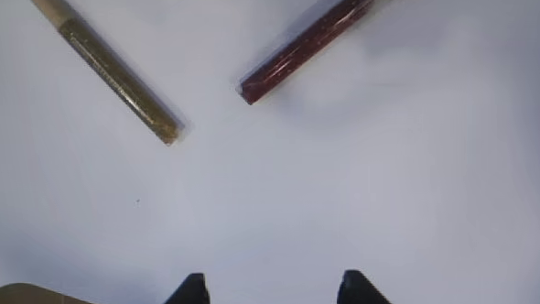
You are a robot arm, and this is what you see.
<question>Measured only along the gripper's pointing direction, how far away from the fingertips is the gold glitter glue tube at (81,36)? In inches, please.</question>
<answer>8.0 inches</answer>
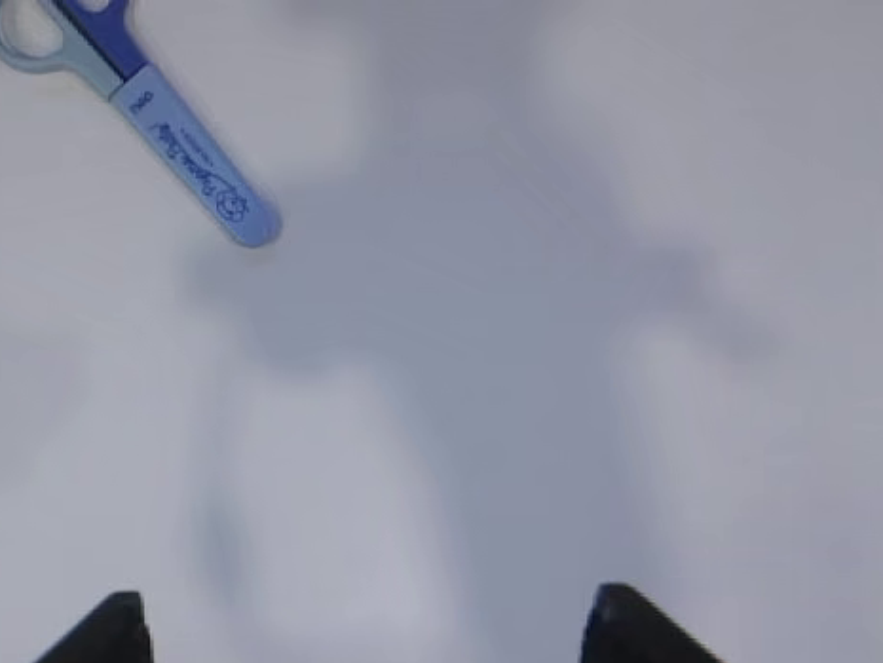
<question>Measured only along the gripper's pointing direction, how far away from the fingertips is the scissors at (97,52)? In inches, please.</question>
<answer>9.3 inches</answer>
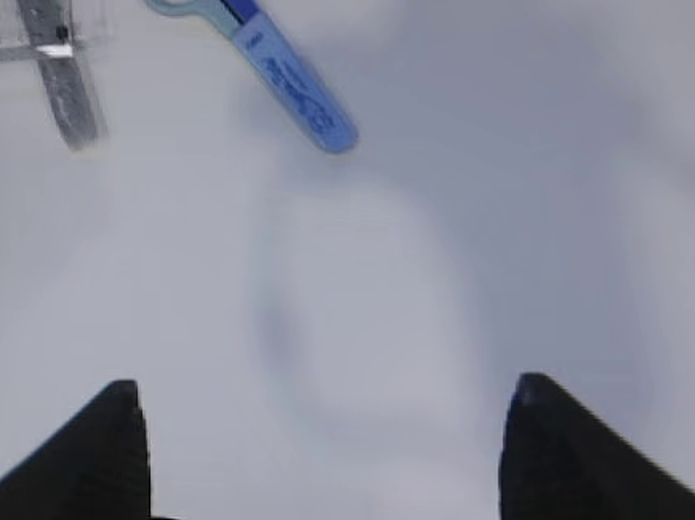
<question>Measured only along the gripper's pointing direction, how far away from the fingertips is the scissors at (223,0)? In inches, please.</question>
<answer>10.0 inches</answer>
